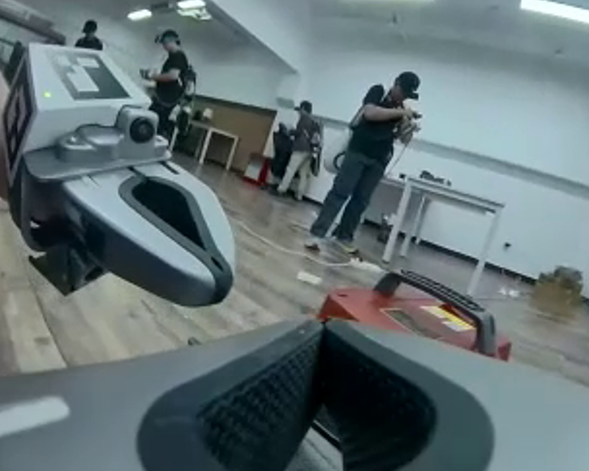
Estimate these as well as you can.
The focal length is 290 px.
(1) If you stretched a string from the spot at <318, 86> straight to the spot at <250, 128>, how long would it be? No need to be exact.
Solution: About 1.2 m apart.
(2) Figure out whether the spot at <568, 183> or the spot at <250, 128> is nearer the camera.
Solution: Looks like the spot at <568, 183>.
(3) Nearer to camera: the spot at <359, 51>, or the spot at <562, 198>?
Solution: The spot at <562, 198> sits closer.
